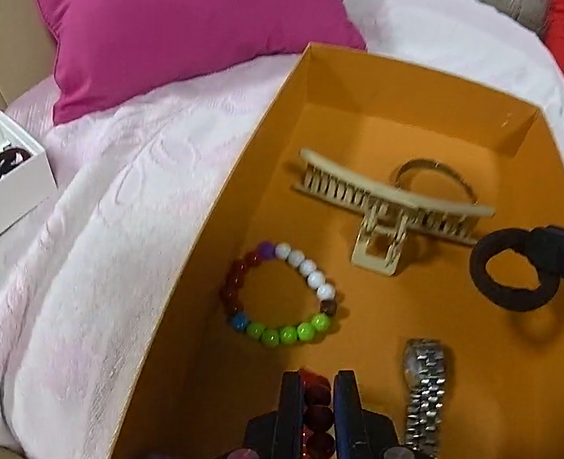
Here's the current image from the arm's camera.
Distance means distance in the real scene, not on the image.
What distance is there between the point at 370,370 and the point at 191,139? It comes to 0.226m.
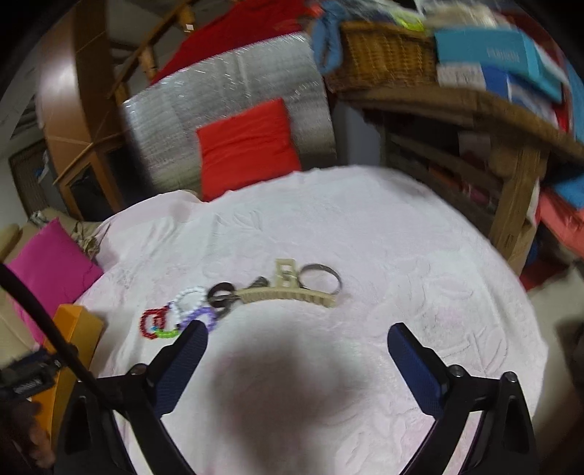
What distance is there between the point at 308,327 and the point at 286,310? It comes to 0.040m.
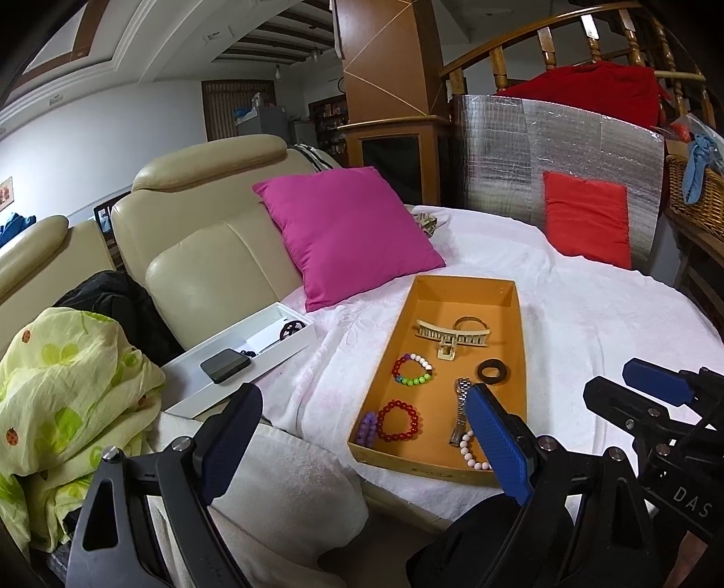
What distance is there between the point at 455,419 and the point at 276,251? It comes to 0.532m.
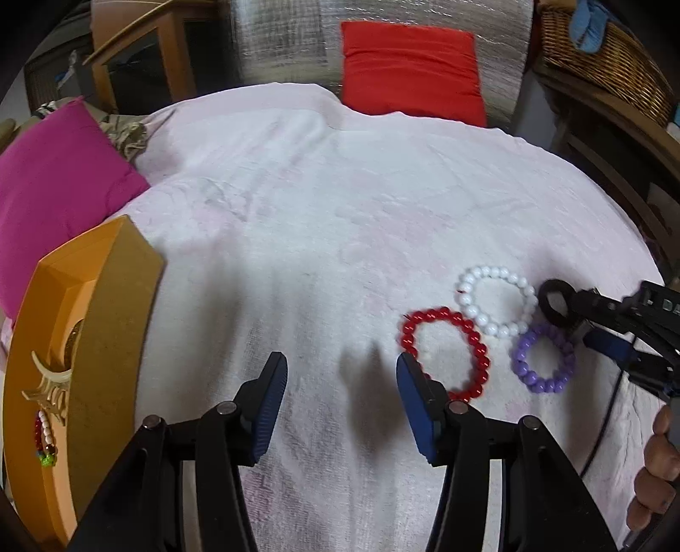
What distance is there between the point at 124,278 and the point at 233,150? It comes to 0.316m.
